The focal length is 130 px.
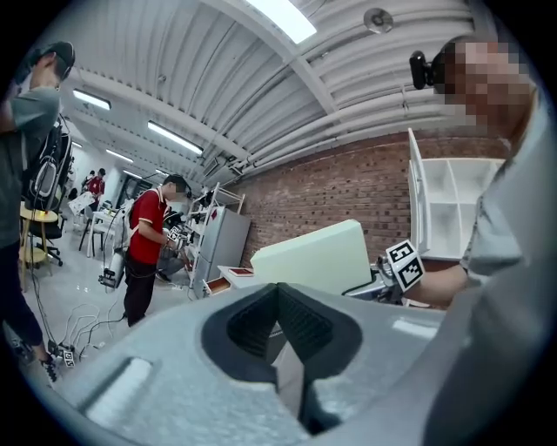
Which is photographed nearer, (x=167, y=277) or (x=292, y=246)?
(x=292, y=246)

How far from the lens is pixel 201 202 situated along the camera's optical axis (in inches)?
102.11

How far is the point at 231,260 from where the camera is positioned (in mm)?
1955

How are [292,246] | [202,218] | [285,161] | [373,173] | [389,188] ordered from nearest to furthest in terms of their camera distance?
[292,246], [389,188], [373,173], [285,161], [202,218]

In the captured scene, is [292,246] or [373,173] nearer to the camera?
[292,246]

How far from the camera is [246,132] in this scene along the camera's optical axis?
203.6 cm

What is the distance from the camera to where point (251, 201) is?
246.4cm

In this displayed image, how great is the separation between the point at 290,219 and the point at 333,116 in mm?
1276

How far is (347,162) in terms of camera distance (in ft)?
4.322

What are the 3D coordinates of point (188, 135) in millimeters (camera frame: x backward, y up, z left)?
(-2161, 1773, 1876)

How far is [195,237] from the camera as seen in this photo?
2532 mm

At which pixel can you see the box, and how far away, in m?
[313, 257], 0.253 m

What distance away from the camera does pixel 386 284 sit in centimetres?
21.3

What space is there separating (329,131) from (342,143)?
250 millimetres

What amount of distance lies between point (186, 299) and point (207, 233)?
3.566 ft

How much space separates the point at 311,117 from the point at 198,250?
270.8 cm

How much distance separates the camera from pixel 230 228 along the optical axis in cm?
192.2

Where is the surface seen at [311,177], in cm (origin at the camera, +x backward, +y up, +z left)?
(-162.7, 55.1, -42.9)
